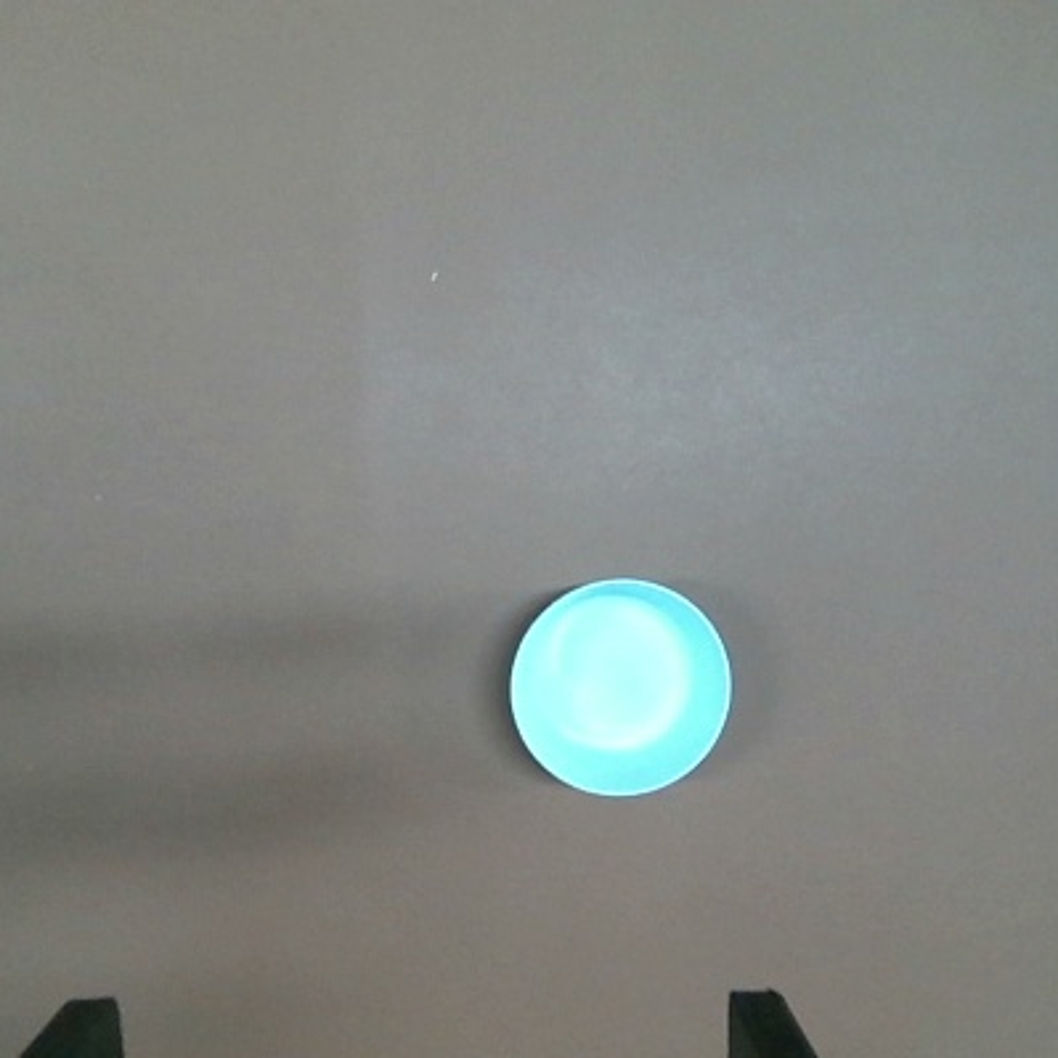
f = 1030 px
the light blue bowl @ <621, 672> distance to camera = 58.4 centimeters
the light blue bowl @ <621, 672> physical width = 12.0 centimeters
